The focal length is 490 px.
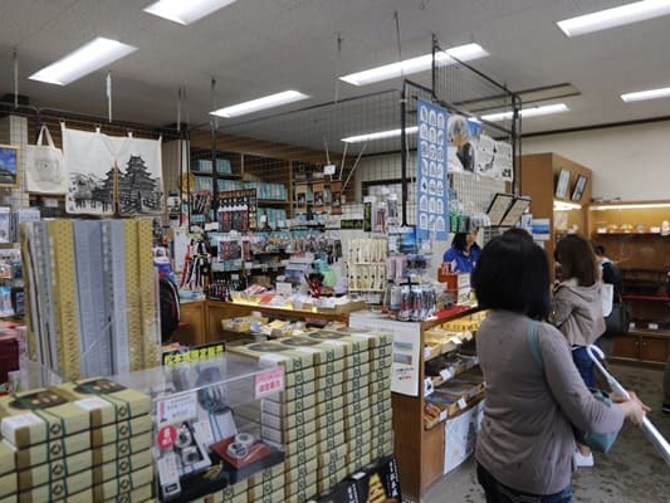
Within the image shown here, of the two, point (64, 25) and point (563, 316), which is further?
point (64, 25)

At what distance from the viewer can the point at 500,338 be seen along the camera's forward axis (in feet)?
5.11

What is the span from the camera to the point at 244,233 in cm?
476

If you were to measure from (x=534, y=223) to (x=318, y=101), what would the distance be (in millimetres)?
3185

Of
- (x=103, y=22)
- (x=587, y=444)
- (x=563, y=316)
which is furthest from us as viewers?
(x=103, y=22)

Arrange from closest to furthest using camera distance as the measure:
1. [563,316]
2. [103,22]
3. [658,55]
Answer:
[563,316] → [103,22] → [658,55]

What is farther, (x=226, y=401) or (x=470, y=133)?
(x=470, y=133)

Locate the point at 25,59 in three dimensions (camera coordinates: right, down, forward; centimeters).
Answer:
(-307, -190, 482)

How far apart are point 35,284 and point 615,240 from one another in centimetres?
765

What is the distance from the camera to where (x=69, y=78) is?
5281 millimetres

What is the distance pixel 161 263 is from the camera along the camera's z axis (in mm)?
2013

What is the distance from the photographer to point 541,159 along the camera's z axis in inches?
234

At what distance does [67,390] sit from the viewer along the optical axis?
3.41ft

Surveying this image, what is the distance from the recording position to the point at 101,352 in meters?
1.25

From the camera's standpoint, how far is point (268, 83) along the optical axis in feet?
18.7

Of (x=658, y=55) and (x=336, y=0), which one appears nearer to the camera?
(x=336, y=0)

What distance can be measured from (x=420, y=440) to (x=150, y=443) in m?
2.25

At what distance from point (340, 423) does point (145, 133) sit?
7.66m

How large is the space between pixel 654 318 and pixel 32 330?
7435mm

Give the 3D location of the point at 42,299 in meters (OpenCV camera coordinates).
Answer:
(-0.75, 0.12, 1.24)

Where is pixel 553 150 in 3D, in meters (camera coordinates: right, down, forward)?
(3.69, -1.71, 8.18)

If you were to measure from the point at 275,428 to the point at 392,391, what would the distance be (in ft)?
6.01

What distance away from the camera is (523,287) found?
59.8 inches
